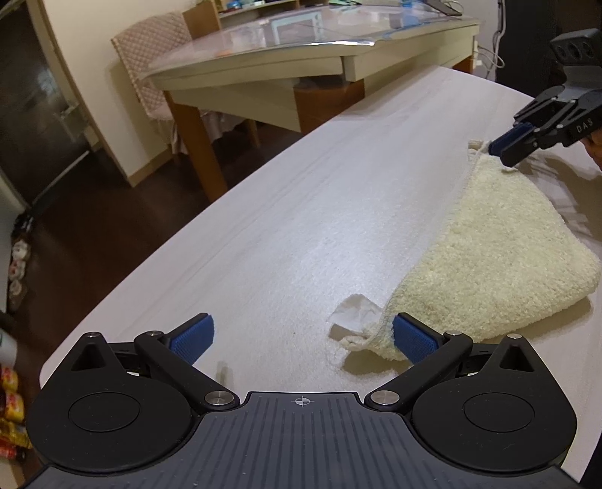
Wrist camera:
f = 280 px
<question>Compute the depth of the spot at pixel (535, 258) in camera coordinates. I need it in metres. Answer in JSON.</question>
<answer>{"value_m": 0.144}</answer>
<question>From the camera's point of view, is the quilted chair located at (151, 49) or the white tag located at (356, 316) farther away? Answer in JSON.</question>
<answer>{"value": "quilted chair"}</answer>
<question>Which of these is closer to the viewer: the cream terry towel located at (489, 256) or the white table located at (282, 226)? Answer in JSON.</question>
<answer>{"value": "cream terry towel"}</answer>
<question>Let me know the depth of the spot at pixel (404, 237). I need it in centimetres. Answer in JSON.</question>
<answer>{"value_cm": 20.3}</answer>
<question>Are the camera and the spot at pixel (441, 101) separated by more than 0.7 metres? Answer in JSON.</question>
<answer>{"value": false}</answer>
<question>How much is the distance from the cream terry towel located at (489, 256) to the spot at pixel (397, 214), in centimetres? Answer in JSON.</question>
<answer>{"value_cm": 8.4}</answer>
